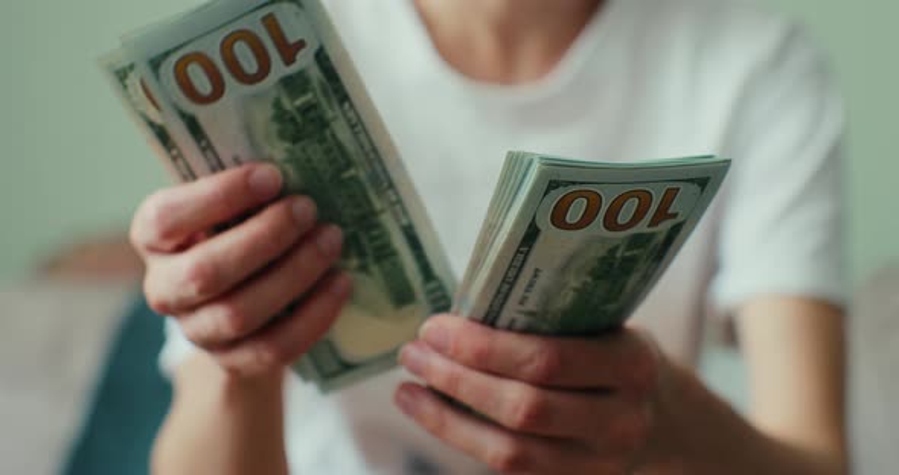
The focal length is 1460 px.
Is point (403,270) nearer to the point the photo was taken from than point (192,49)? No
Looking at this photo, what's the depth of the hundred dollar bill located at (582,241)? 50.1 centimetres
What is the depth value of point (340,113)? 53.2 centimetres
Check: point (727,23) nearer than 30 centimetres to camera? No
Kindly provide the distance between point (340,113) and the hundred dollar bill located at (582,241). 10.2 centimetres
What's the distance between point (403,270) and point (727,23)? 22.9 centimetres
